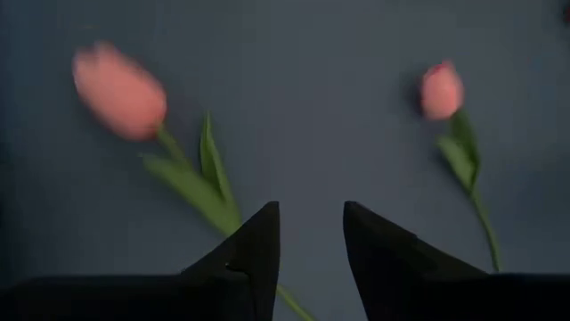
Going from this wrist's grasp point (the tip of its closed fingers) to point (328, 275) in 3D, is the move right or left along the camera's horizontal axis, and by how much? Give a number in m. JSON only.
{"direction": "right", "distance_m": 0.027}

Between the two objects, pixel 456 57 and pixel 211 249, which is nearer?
pixel 211 249

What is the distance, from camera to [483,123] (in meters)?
0.320

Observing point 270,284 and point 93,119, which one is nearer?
point 270,284

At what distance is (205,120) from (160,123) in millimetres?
31

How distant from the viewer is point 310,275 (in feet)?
0.826

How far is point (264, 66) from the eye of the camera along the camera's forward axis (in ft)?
0.718

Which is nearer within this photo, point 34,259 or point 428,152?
point 34,259

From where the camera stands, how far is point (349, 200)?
260 mm

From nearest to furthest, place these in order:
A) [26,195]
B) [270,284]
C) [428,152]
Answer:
[270,284], [26,195], [428,152]

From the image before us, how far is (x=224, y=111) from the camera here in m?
0.211

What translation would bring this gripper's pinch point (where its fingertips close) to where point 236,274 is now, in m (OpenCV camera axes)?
(-0.020, 0.002, -0.056)

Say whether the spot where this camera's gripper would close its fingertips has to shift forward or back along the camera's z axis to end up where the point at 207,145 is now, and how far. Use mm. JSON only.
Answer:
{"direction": "forward", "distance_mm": 93}

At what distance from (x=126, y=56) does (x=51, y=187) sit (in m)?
0.094

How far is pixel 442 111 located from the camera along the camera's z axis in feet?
0.871

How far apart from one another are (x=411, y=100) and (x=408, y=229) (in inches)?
5.06

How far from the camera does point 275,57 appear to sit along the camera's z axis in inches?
8.72

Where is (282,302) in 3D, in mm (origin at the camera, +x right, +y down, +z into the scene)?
(-4, 118, 244)

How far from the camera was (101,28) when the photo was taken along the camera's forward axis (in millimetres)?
177

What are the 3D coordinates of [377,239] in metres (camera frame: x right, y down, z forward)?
(0.023, 0.020, 0.074)

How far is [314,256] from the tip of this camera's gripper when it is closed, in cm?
15.6

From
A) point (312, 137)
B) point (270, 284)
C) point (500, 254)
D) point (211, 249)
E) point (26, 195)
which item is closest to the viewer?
point (270, 284)

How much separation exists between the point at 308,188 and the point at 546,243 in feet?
1.247

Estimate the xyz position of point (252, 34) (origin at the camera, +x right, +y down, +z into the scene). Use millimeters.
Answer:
(-26, -95, 213)

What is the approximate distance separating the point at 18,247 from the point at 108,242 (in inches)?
1.82

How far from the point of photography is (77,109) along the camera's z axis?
0.176 meters

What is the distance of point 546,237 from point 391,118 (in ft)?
1.045
